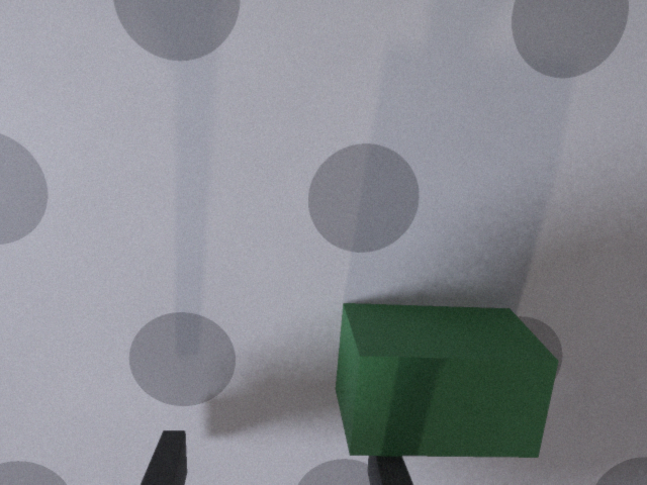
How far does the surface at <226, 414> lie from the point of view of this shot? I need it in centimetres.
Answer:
about 15.1 cm
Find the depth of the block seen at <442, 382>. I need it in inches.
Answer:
about 4.9 in
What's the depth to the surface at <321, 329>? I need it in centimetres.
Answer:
about 14.7 cm
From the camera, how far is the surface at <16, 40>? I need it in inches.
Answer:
about 4.8 in
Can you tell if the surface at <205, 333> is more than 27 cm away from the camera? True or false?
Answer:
false
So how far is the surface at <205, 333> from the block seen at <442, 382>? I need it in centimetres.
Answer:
about 5.5 cm
